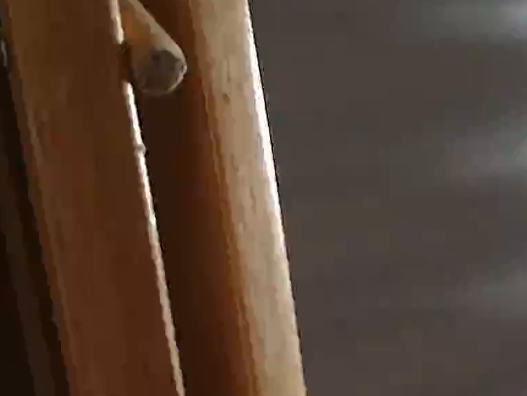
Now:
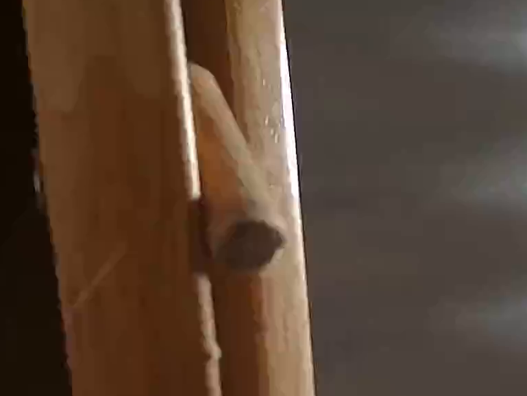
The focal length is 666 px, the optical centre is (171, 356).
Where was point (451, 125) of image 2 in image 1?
[444, 100]
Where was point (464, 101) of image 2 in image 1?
[455, 75]
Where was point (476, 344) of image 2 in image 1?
[483, 319]
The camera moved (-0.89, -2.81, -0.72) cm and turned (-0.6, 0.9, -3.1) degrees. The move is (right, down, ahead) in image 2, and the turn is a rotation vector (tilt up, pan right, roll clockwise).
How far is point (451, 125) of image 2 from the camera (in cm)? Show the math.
Same point in image 1: (444, 100)
Lens distortion: too large to triangulate
Estimated depth ≈ 108.9 cm
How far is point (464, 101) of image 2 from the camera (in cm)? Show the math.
Same point in image 1: (455, 75)
Lens distortion: too large to triangulate
Estimated depth ≈ 108.9 cm
